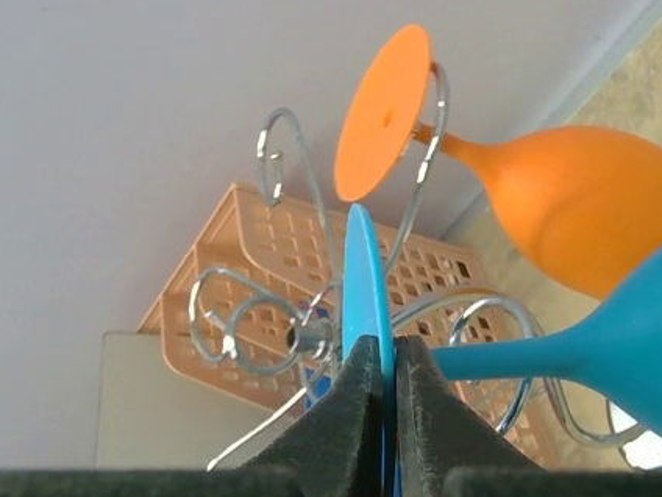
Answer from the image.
Camera-wise, the spot at (550, 169) or the spot at (17, 155), which is closer?
The spot at (550, 169)
distance camera the spot at (592, 400)
About 54 cm
If you measured straight from the spot at (17, 155) to the spot at (550, 169) with a ruler, what would you get?
About 44 cm
